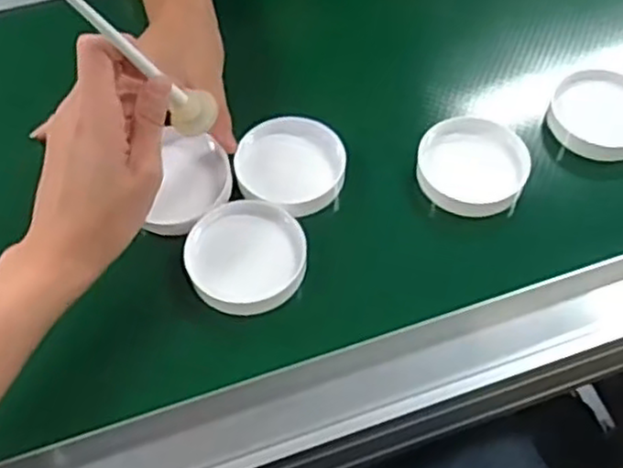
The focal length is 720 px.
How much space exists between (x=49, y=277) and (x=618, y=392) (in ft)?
2.83

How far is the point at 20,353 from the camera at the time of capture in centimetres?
39.3

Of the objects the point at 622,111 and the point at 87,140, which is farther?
the point at 622,111

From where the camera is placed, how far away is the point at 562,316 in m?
0.46

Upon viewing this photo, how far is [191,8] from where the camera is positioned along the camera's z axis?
0.55m

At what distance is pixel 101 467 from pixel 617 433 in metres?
0.81

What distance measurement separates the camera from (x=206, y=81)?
0.52 meters

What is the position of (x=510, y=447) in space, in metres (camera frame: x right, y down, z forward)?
(0.140, 0.150, 0.505)

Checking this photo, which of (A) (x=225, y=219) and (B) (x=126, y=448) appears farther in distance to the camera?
(A) (x=225, y=219)

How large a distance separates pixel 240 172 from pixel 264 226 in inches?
2.31

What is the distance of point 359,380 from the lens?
1.442 ft

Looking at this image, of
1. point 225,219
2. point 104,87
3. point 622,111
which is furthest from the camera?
point 622,111

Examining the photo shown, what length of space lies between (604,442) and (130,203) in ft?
2.79

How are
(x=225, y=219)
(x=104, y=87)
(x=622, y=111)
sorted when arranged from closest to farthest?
(x=104, y=87)
(x=225, y=219)
(x=622, y=111)

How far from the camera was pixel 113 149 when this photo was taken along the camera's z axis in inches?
16.03

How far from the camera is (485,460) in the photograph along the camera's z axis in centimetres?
48.9

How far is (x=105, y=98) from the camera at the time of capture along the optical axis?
1.322 feet

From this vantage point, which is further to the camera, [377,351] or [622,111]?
[622,111]

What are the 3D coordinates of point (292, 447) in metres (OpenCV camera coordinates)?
(-0.011, 0.126, 0.430)

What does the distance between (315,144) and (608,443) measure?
0.72m

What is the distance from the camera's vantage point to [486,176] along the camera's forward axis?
517 millimetres

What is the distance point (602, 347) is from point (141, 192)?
298mm

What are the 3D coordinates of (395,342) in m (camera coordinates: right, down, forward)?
(0.051, 0.066, 0.442)
